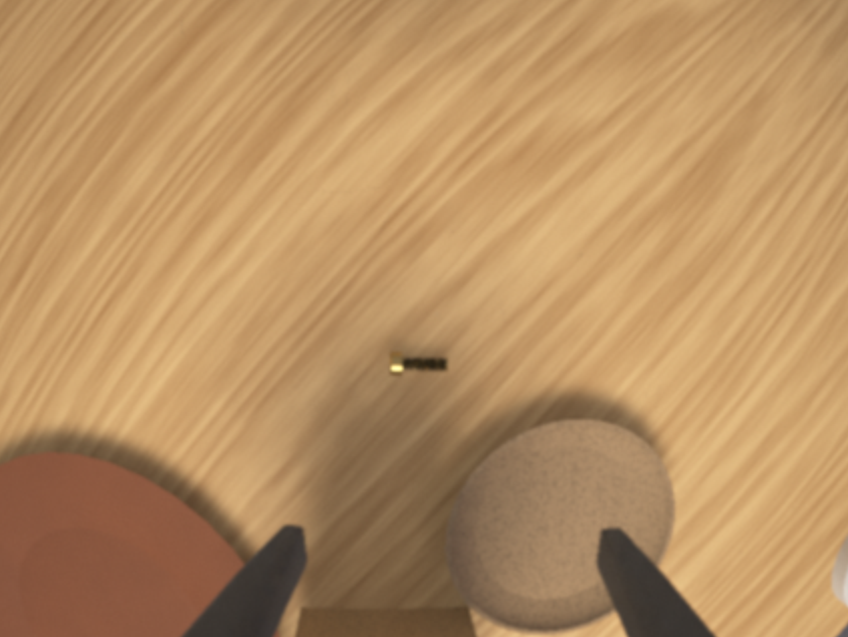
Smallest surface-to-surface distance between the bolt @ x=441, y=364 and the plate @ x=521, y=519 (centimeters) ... 4.9
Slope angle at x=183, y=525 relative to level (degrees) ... 9
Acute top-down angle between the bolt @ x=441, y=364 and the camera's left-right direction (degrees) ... 2
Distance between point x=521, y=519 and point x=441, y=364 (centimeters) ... 10.5
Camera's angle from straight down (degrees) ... 6
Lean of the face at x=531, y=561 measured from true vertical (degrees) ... 90
